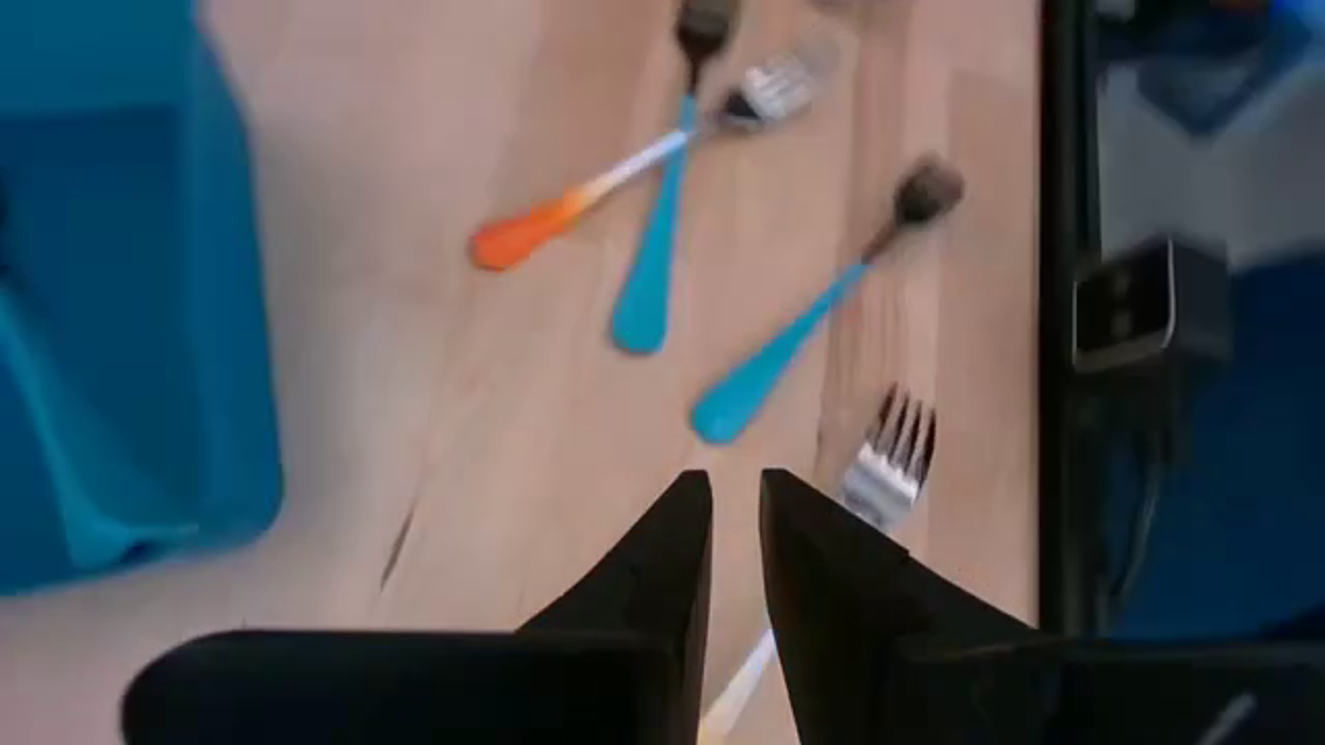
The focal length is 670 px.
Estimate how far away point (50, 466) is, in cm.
20.6
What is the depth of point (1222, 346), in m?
0.235
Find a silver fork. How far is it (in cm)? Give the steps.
Pixel: (895, 456)
Endpoints: (861, 445), (926, 477)
Size in pixels = √((926 - 861)² + (477 - 445)²) = 72 px
True size ≈ 2.5 cm
Distance = focal length · true size / size in pixels = 670 · 2.5 / 72 = 23.3 cm
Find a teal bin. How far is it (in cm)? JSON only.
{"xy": [139, 456], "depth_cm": 21.1}
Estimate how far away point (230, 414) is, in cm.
18.6
